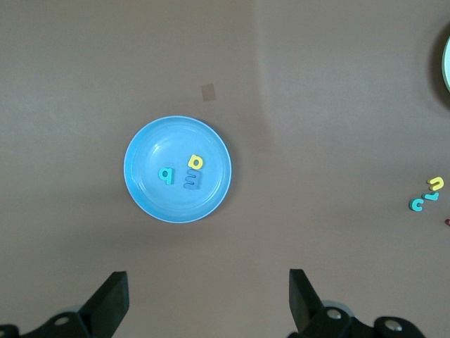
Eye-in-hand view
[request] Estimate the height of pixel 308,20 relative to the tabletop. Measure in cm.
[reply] About 0.0 cm
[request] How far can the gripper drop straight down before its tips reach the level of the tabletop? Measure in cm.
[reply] About 36.7 cm
